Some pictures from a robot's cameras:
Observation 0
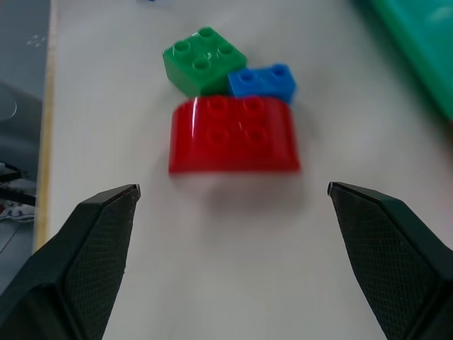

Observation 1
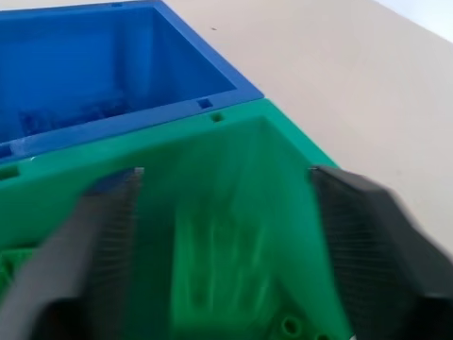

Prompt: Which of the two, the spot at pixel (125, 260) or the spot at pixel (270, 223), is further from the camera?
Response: The spot at pixel (270, 223).

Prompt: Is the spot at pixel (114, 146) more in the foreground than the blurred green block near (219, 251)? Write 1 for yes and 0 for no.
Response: 1

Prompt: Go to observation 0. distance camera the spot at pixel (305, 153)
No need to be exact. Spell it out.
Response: Fourteen centimetres.

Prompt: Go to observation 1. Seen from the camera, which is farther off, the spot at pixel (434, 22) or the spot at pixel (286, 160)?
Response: The spot at pixel (434, 22).

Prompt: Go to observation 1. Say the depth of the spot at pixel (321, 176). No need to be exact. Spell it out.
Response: Ten centimetres.

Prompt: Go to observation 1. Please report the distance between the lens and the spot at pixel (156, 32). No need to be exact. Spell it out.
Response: Twenty-five centimetres.

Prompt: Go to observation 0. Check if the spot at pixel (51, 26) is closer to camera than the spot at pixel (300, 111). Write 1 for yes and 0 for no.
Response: 0

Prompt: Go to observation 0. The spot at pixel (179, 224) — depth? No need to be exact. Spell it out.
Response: Thirteen centimetres.

